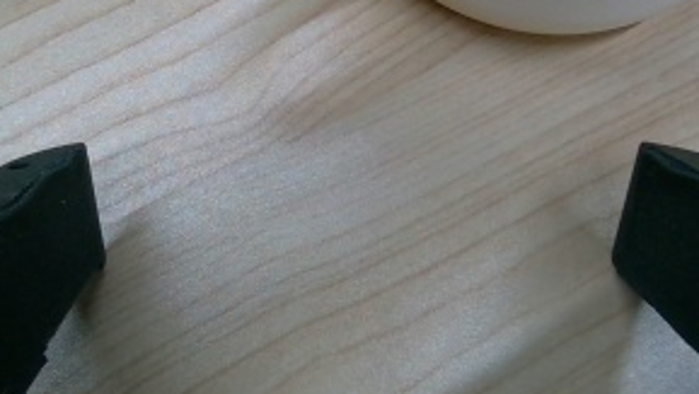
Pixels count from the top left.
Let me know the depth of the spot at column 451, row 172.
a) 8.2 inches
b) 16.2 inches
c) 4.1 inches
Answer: c
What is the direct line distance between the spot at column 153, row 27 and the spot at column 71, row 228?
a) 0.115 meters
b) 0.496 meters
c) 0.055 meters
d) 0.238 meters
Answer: c
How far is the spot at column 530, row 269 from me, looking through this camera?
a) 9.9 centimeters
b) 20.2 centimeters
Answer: a
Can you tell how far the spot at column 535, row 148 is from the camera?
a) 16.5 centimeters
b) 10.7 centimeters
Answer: b
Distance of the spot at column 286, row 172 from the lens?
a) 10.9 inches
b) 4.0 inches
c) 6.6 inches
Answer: b
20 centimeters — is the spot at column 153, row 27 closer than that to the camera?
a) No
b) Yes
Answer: b
